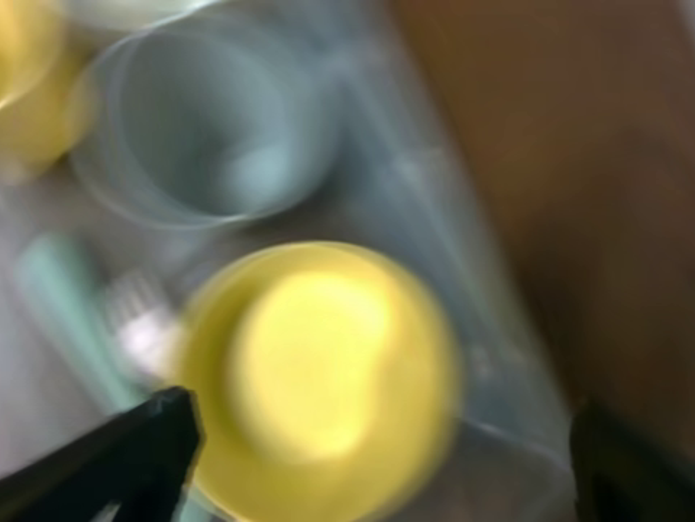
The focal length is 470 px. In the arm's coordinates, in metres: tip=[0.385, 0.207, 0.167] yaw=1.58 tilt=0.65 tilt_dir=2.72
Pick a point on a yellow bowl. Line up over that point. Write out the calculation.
Yellow bowl: at (288, 456)
Going straight down, the gripper lands at: (292, 374)
Error right in the picture ≈ 0.000 m
Error up in the picture ≈ -0.037 m
Picture right, in the arm's axes = (cos(yaw), sin(yaw)) = (cos(1.58), sin(1.58)) = (-0.009, 1.000)
Picture up, in the arm's axes = (-sin(yaw), cos(yaw)) = (-1.000, -0.009)
Move = error right × picture right + error up × picture up = 0.000 × (-0.009, 1.000) + (-0.037) × (-1.000, -0.009) = (0.037, 0.000) m
Goal = tip + move = (0.385, 0.207) + (0.037, 0.000) = (0.422, 0.207) m
Length of the move = √(0.037² + 0.000²) = 0.037 m
Lined up before the move (within 0.02 m)? 0.037 ≥ 0.02, so no
